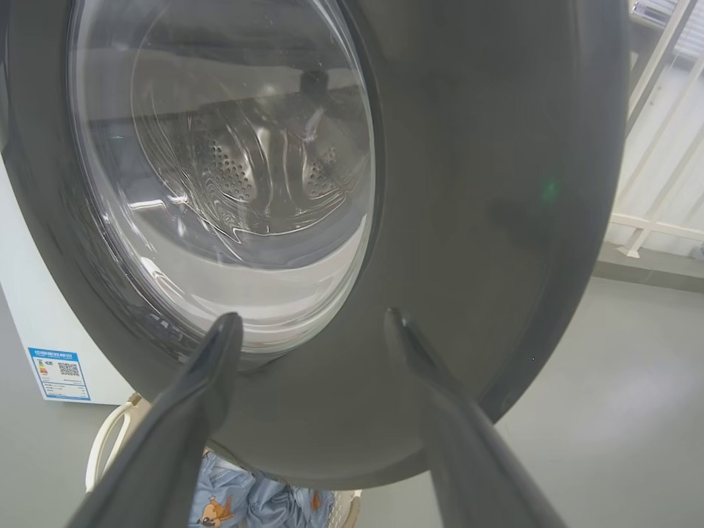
what is distance of point 640,414 to the camera
Report lengths in centimeters.
Answer: around 82.0 cm
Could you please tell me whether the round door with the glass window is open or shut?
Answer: The round door is open.
State how much farther from the camera point 94,234 is than point 387,114. Report lengths in centimeters.
Answer: around 20.6 cm
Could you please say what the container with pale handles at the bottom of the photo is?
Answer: A laundry basket
Along the viewing direction, how far away is point 556,303? Report lengths in centimeters.
Answer: around 14.4 cm
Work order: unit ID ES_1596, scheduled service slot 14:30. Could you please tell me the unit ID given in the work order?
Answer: The unit ID is ES_1596.
Distance of the blue label at 61,372 from the lens? Report lengths in centimeters.
Answer: around 48.4 cm
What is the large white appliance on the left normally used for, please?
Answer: Washing clothes
